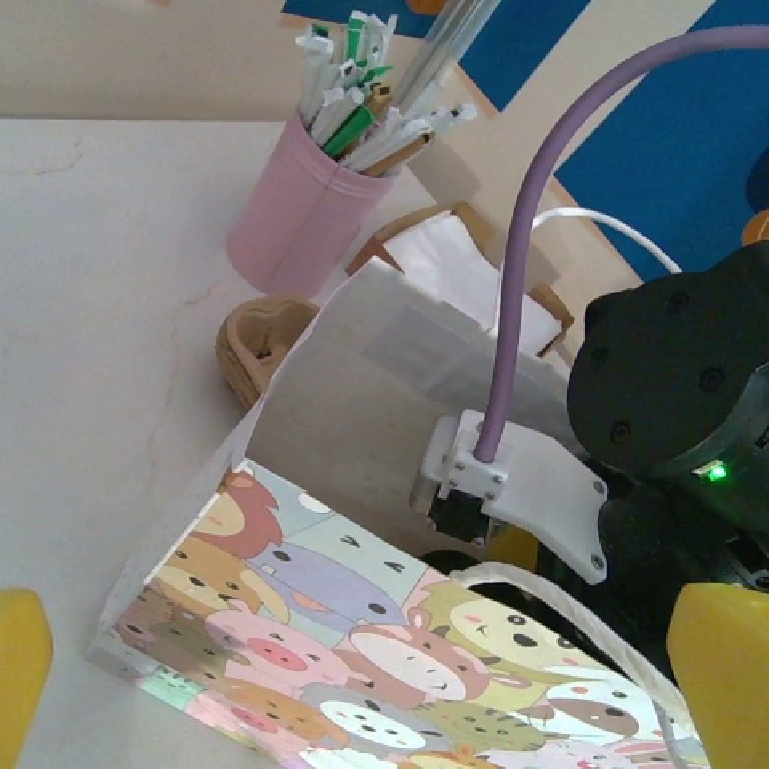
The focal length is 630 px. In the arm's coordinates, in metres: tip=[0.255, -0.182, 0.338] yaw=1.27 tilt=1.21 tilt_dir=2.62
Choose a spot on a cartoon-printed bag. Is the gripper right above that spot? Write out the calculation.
Cartoon-printed bag: pixel (274, 609)
Where the gripper would land: below the image
Error right in the image ≈ 0.039 m
Error up in the image ≈ 0.052 m
Image right, in the arm's axes = (cos(yaw), sin(yaw)) = (cos(1.27), sin(1.27)) = (0.296, 0.955)
Image up, in the arm's axes = (-sin(yaw), cos(yaw)) = (-0.955, 0.296)
Move = error right · image right + error up · image up = 0.039 · (0.296, 0.955) + 0.052 · (-0.955, 0.296) = (-0.038, 0.053) m
Goal = tip + move = (0.255, -0.182) + (-0.038, 0.053) = (0.217, -0.129) m
Distance to move = √((-0.038)² + 0.053²) = 0.065 m
Lined up (within 0.02 m)? 0.065 ≥ 0.02, so no
